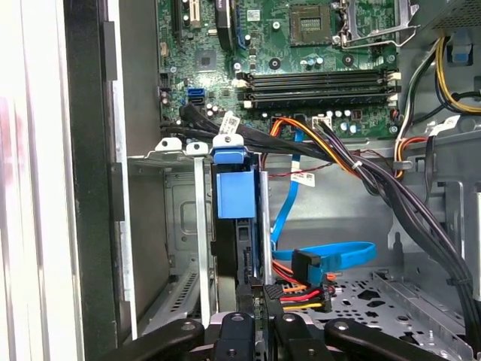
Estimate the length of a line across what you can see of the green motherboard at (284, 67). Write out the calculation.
Real span ~ 24.2 cm
Endpoints: (159, 66), (395, 69)
Span in the image = sqrt((395 - 159)**2 + (69 - 66)**2) = 236 px
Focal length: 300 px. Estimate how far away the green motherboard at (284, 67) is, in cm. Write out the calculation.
Depth = focal length * real span / span in the image = 300 * 24.2 / 236 = 30.8 cm
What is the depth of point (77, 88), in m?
0.156
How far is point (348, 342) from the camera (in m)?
0.098
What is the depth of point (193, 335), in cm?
10.1
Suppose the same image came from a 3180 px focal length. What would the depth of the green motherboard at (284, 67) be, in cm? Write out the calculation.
Depth = focal length * real span / span in the image = 3180 * 24.2 / 236 = 326.1 cm
